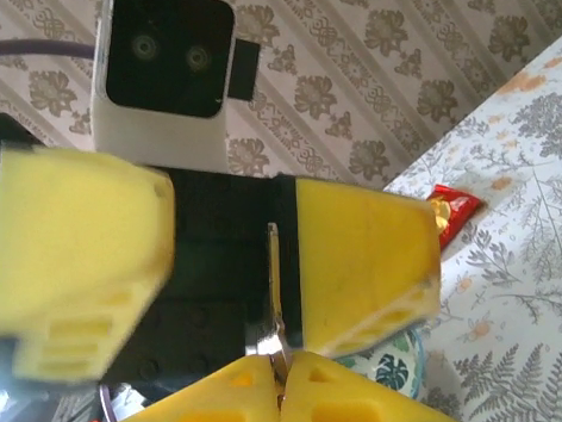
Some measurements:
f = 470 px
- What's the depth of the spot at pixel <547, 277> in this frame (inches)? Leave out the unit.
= 15.2
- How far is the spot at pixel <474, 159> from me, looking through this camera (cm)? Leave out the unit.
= 58.1
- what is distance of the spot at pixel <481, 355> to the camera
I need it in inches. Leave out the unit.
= 14.9
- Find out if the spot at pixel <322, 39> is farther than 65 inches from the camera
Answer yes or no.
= No.
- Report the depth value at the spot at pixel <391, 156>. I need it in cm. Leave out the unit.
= 76.2
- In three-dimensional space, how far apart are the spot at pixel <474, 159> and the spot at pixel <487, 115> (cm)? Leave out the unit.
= 9.2
